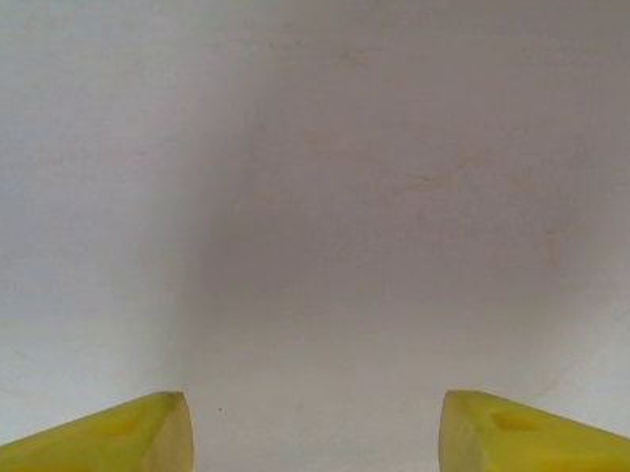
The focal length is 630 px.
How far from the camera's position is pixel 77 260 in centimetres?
19.7

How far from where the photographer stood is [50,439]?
78 mm

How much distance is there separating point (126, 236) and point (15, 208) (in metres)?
0.04

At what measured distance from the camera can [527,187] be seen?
0.23 metres

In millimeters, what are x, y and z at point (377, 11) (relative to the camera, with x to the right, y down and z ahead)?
(21, -76, 207)

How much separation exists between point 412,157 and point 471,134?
0.02 m

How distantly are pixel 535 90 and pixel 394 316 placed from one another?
3.74 inches

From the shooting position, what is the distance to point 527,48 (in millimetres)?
219

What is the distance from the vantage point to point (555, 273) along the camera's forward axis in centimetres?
23.2

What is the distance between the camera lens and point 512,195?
0.23m

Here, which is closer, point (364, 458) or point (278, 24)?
point (278, 24)

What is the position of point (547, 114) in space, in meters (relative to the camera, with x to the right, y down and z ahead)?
(0.084, -0.044, 0.224)

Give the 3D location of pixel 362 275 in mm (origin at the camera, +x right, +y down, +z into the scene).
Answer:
(16, 13, 217)

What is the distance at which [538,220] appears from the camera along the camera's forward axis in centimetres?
22.8

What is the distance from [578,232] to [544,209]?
16 millimetres

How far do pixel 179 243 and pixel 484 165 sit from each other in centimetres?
10.9

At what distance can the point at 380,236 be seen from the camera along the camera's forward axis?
0.711 ft

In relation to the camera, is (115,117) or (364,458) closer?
(115,117)

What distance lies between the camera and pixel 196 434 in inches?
8.34

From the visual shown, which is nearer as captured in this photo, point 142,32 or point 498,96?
point 142,32

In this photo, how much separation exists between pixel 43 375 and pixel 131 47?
10.7 cm
